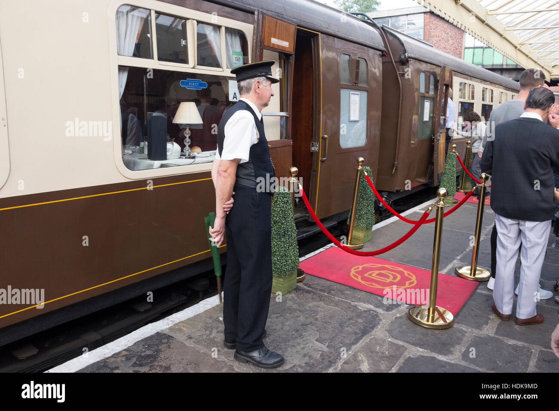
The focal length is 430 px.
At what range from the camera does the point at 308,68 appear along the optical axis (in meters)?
5.53

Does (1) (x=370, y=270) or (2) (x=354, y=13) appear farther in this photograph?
(2) (x=354, y=13)

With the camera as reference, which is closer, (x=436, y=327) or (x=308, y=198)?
(x=436, y=327)

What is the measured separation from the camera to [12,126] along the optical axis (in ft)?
8.95

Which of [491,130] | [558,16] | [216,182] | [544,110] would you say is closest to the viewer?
[216,182]

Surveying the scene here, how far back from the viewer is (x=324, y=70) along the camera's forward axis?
551 cm

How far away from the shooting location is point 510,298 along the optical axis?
151 inches

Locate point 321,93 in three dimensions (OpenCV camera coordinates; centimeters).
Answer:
(53, -142, 551)

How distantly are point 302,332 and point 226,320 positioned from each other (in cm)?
71

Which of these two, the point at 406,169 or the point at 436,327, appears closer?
the point at 436,327

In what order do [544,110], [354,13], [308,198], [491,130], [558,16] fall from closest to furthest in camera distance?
[544,110] → [491,130] → [308,198] → [354,13] → [558,16]

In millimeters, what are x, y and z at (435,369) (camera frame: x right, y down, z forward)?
(1126, 1179, 3129)

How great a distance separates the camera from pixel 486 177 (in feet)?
15.0

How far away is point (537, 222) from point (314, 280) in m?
2.20

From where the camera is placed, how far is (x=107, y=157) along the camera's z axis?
328 centimetres

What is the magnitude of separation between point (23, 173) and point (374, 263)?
386cm

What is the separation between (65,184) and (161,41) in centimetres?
139

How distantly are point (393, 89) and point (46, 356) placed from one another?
22.0ft

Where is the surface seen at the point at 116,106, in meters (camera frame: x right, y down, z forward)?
(-1.24, -0.76, 3.31)

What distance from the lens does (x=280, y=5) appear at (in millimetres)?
4801

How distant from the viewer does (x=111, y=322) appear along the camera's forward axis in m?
3.77

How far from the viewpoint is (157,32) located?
3498 millimetres

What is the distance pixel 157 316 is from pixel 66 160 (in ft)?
5.43
